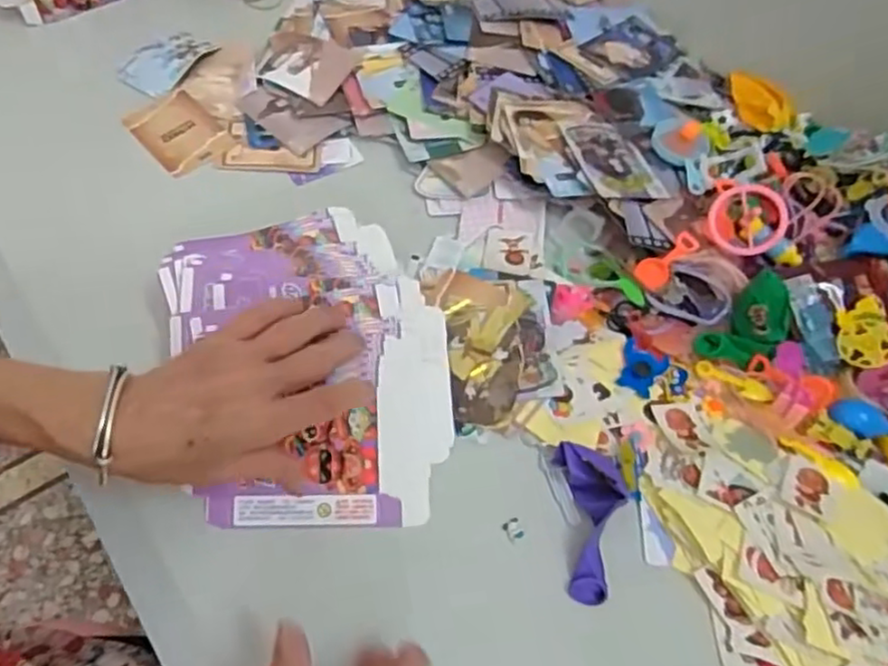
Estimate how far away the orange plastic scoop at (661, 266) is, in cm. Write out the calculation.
Opposite edges: (641, 285), (692, 234)
Physical size ≈ 5.1 cm
Size in pixels = sqrt((692 - 641)^2 + (285 - 234)^2) = 72 px
Focal length ≈ 670 px
Distance from the camera = focal length * physical size / size in pixels = 670 * 5.1 / 72 = 47.5 cm
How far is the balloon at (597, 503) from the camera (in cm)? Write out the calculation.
Opposite edges: (578, 444), (595, 606)
Physical size ≈ 9.4 cm
Size in pixels = sqrt((595 - 578)^2 + (606 - 444)^2) = 163 px
Distance from the camera = focal length * physical size / size in pixels = 670 * 9.4 / 163 = 38.6 cm
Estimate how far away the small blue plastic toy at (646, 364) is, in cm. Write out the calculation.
Opposite edges: (623, 346), (668, 369)
Physical size ≈ 3.4 cm
Size in pixels = sqrt((668 - 623)^2 + (369 - 346)^2) = 51 px
Distance from the camera = focal length * physical size / size in pixels = 670 * 3.4 / 51 = 44.7 cm
